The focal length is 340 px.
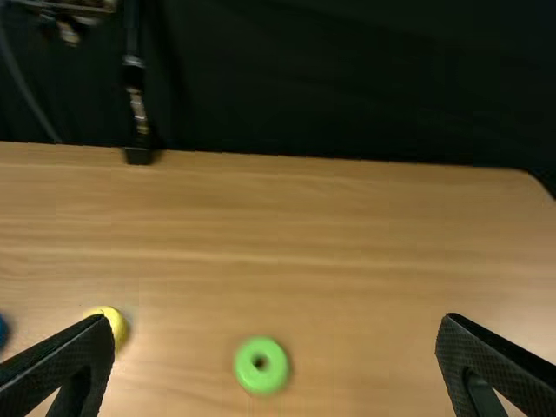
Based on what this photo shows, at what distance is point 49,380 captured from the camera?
0.070 meters

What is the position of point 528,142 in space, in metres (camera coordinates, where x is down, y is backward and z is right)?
(-0.125, -0.619, 0.475)

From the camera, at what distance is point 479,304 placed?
0.408 m

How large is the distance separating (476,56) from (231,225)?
1.548 feet

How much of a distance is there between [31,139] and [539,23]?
0.921m

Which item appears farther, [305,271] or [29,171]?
[29,171]

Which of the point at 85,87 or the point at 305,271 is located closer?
the point at 305,271

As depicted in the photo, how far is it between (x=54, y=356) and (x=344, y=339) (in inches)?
13.48

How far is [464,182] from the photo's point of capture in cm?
57.6

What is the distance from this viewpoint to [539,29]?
1.638 feet

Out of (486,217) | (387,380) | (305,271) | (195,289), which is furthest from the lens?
(486,217)

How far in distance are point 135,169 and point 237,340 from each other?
0.346 metres

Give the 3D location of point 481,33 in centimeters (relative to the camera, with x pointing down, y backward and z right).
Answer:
(-27.1, -51.1, 32.1)

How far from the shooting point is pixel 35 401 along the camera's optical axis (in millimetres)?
67

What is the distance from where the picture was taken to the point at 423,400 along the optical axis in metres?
0.328

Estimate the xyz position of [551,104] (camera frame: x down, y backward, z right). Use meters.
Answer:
(-0.180, -0.570, 0.476)

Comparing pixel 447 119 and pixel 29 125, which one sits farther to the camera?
pixel 29 125

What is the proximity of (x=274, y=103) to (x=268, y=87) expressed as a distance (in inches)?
1.30

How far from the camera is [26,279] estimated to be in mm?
406

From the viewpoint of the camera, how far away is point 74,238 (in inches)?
17.83

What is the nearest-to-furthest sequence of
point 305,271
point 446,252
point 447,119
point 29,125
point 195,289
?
point 195,289
point 305,271
point 446,252
point 447,119
point 29,125

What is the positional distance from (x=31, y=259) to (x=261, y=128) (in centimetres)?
43.2

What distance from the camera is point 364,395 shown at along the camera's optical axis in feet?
1.079
